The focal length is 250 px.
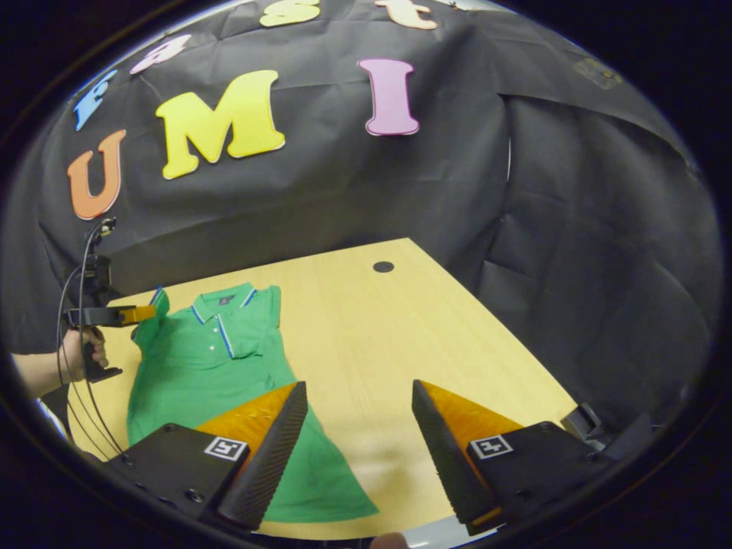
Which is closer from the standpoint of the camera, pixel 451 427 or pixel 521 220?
pixel 451 427

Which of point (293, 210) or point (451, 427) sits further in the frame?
point (293, 210)

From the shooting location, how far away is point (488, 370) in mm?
324

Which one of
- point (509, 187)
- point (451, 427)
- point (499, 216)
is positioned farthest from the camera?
point (499, 216)

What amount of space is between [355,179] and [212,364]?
0.60 metres

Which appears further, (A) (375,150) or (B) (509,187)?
(B) (509,187)

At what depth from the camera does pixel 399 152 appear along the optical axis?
0.60 metres

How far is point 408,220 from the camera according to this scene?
0.73m

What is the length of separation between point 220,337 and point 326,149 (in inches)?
22.14

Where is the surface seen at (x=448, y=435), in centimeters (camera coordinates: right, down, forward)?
(3.7, 7.8, 7.9)

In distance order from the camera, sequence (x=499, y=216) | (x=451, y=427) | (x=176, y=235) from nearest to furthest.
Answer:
(x=451, y=427) < (x=176, y=235) < (x=499, y=216)

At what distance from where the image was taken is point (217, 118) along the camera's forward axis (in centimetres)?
41.4

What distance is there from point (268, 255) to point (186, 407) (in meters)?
0.52

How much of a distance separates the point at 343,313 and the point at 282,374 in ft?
0.61

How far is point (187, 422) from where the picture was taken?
0.24 meters

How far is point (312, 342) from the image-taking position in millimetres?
413

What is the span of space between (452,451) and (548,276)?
832 millimetres

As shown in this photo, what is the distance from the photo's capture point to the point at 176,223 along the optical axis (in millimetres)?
527

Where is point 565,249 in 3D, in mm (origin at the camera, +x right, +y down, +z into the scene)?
(626, -93, 574)

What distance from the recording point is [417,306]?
48.4cm

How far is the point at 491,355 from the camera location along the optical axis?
0.35 meters

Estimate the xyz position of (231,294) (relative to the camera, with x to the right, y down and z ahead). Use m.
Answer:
(-0.342, 0.057, 0.555)

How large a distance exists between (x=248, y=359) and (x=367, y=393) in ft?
0.71
